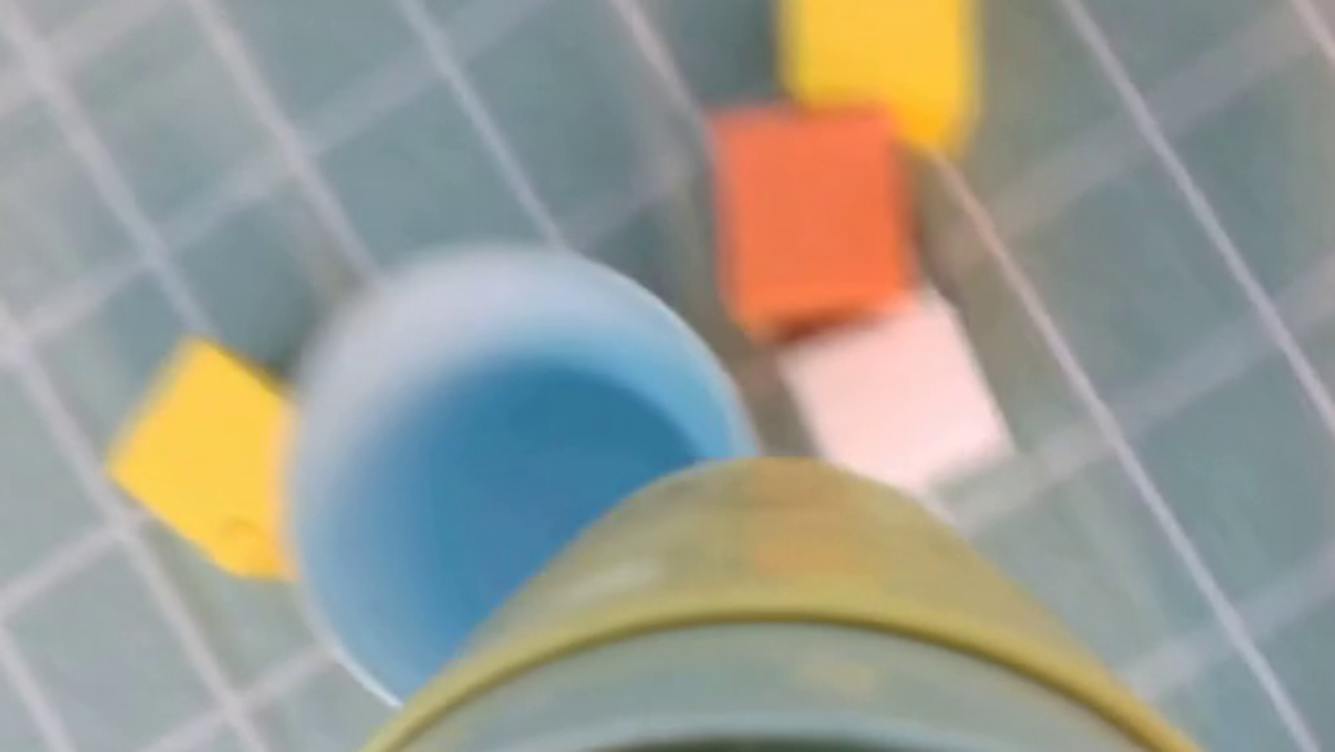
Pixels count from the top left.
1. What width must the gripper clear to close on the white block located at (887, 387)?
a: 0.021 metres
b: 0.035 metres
b
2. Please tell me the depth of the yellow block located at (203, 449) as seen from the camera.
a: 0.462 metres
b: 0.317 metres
b
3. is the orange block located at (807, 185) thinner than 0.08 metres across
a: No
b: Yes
b
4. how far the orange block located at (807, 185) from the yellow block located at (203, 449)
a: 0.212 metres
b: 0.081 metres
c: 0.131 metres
c
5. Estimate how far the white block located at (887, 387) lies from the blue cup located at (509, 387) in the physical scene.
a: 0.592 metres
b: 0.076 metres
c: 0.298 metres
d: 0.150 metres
b
